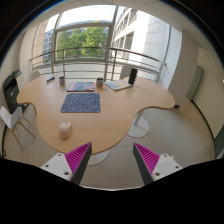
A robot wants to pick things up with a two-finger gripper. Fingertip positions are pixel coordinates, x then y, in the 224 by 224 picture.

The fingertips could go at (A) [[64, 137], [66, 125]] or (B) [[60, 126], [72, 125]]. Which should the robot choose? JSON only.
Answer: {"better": "B", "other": "finger_hits_object"}

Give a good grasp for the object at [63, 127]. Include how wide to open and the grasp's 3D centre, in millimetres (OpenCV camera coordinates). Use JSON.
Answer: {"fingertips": [[58, 129], [71, 130]], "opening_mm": 86, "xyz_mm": [-270, 107, 444]}

